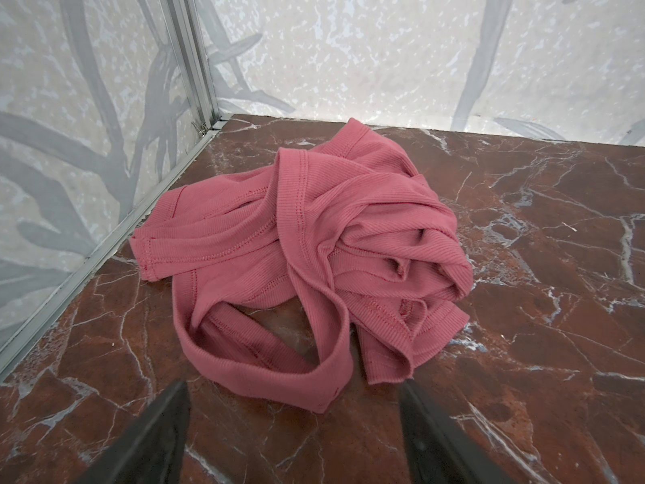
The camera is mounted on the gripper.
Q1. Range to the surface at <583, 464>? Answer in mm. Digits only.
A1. 152

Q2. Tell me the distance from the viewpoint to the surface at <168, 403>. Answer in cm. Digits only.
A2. 7.7

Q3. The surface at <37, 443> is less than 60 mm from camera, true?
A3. no

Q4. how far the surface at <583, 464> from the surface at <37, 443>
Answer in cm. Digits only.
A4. 29.4

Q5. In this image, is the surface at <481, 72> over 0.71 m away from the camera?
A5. no

